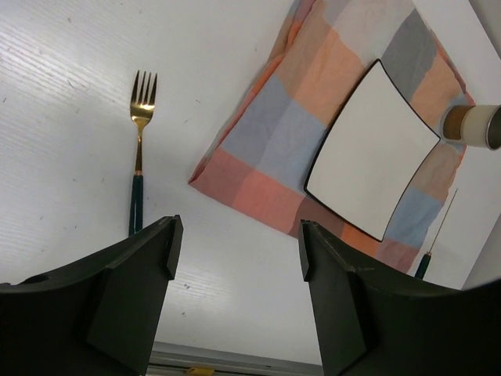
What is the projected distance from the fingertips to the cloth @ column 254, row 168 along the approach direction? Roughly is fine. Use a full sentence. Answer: The approach depth from the fingertips to the cloth is about 0.19 m.
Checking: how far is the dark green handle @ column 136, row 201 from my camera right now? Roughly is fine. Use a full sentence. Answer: The camera sees the dark green handle @ column 136, row 201 at a depth of 0.34 m.
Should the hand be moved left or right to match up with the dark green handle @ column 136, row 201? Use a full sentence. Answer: With the gripper as reference, the dark green handle @ column 136, row 201 sits to the left.
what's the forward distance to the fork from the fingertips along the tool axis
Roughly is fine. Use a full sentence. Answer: In the pointing direction, the distance still to close between the jaws and the fork is 0.19 m.
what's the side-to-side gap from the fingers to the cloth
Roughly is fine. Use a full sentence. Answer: The lateral shift required before the jaws line up with the cloth is 0.01 m to the right.
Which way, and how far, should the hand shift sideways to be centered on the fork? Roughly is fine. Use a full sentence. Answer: Compared with the fingertips, the fork sits off to the side by 0.11 m to the left.
